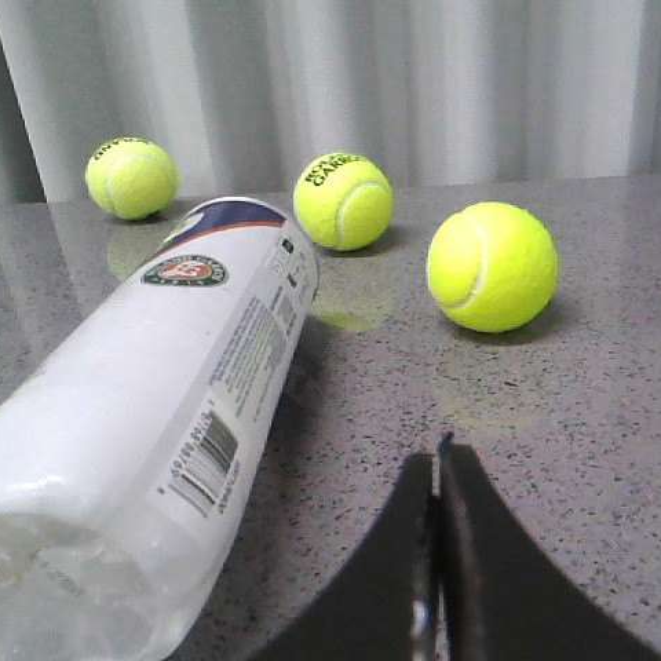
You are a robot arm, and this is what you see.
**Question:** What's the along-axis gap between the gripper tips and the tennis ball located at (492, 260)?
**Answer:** roughly 20.8 cm

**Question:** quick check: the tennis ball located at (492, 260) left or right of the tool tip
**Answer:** right

